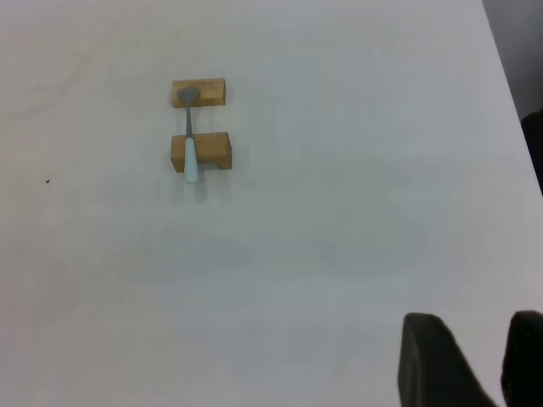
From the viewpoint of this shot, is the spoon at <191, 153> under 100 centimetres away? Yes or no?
yes

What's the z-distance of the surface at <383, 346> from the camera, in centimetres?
approx. 46.2 centimetres

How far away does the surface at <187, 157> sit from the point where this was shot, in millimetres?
approx. 540 millimetres

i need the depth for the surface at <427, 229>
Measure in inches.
approx. 20.2 inches

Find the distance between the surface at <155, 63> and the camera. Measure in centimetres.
approx. 64.4 centimetres

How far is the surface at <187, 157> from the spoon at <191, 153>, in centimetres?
approx. 0.6 centimetres

